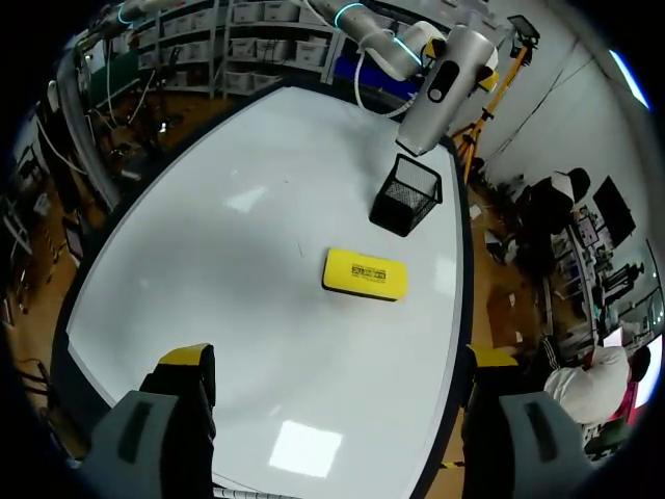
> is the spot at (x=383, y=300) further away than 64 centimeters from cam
No
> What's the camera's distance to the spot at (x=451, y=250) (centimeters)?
Approximately 37 centimeters
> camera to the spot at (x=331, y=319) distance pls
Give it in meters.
Approximately 0.26 meters
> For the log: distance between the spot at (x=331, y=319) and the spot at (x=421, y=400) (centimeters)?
Approximately 17 centimeters
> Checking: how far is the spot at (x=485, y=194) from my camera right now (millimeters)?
Approximately 2043 millimeters
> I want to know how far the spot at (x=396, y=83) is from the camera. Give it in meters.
Approximately 1.33 meters
